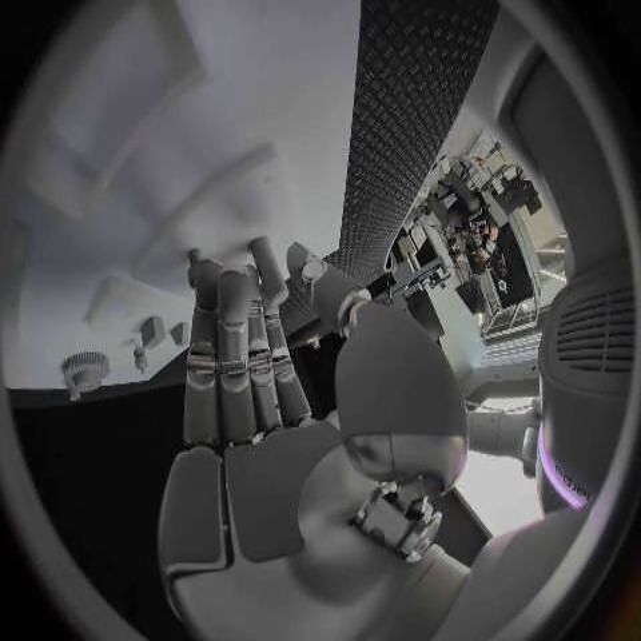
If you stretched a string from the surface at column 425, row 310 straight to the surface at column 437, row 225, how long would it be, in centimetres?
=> 194.0
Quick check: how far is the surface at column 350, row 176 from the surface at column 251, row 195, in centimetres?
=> 8.9
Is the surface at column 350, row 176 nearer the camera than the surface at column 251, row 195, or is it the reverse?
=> surface at column 251, row 195
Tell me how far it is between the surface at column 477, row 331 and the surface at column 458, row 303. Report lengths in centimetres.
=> 57.4
